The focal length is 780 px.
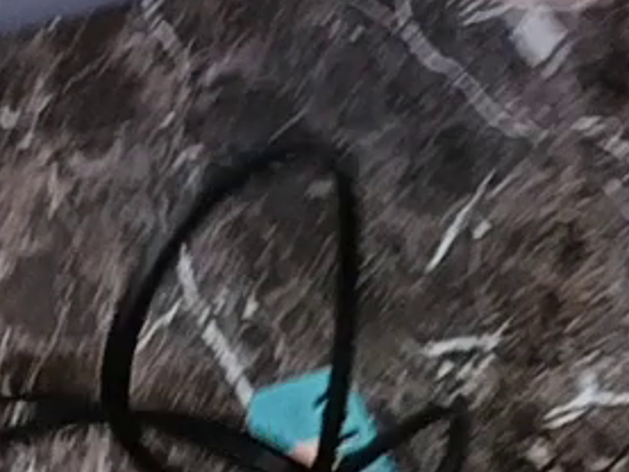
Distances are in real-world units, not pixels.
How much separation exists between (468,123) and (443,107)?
0.076 ft

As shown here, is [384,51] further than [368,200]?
Yes

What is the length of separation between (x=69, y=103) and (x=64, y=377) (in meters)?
0.243

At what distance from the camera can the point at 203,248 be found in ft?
1.480

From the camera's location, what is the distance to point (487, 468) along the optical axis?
0.343 metres

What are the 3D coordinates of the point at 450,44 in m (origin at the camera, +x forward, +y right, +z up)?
(0.574, 0.100, 0.146)

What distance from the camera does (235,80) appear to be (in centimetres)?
56.0

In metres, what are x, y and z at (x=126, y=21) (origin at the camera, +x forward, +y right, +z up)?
(0.634, -0.162, 0.181)

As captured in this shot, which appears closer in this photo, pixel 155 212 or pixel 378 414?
pixel 378 414

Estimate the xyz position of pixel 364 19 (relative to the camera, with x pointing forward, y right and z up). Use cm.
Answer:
(60.4, 3.6, 17.2)

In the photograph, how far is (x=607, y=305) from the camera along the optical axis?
0.400 m

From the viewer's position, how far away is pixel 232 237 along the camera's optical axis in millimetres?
455

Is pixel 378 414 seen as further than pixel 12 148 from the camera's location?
No

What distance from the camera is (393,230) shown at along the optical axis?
1.472 ft

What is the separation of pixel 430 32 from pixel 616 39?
148 mm

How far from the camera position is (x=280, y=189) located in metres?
0.479

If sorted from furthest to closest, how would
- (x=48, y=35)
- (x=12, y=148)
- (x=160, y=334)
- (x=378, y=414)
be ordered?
(x=48, y=35), (x=12, y=148), (x=160, y=334), (x=378, y=414)

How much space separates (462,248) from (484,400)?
3.92 inches

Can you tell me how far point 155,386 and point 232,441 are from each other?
0.787 feet

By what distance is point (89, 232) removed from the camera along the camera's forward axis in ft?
1.537

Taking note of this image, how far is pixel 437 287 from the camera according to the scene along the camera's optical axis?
1.369ft

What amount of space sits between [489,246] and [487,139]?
0.307 ft

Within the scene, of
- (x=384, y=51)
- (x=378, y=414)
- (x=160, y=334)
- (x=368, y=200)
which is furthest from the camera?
(x=384, y=51)
